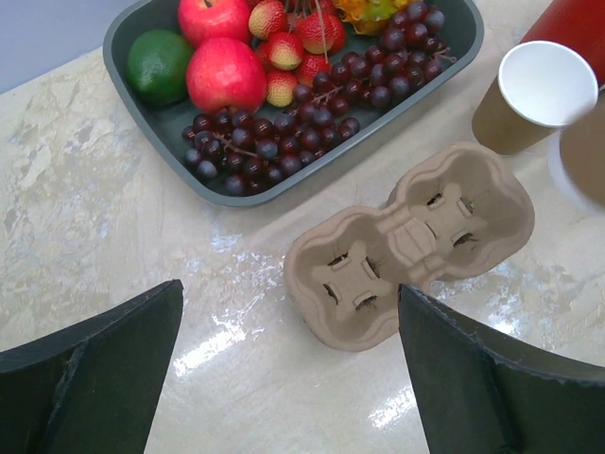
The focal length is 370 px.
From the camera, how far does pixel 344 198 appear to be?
0.391m

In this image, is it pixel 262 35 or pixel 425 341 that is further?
pixel 262 35

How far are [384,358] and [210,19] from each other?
37.5 cm

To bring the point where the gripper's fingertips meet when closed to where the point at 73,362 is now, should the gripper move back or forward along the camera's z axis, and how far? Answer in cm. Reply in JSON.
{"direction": "back", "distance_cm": 7.0}

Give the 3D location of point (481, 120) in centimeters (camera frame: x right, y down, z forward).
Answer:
(18.0, -11.4, 38.1)

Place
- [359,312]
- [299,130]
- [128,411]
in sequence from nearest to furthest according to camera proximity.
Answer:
[128,411] → [359,312] → [299,130]

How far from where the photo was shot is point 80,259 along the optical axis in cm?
36.9

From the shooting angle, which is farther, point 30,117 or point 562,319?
point 30,117

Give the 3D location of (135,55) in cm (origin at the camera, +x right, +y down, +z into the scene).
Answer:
(-16.6, -16.8, 35.1)

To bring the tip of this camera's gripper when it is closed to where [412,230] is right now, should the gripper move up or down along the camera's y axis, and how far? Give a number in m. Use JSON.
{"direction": "up", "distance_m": 0.024}

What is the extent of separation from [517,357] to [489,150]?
11.11 inches

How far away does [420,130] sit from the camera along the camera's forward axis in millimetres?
413

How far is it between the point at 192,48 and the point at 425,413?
39.4cm

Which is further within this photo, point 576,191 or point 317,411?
point 576,191

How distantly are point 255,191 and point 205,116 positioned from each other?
0.094 metres

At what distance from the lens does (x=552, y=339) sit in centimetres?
36.1

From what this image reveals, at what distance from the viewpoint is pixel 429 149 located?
0.408m

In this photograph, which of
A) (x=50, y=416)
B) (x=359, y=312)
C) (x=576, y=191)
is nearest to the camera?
(x=50, y=416)

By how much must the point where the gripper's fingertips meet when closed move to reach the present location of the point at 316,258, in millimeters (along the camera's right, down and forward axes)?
(15, 0, 171)

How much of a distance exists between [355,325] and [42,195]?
0.350 m

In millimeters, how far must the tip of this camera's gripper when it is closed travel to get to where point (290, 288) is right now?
145

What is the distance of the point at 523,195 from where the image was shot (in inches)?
12.10

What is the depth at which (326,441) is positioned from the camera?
0.334m

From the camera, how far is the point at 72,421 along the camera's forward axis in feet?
0.257

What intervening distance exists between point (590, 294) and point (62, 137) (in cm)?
58.4

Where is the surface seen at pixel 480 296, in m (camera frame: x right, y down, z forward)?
(0.174, 0.067, 0.369)

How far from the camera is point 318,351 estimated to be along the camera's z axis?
1.157 feet
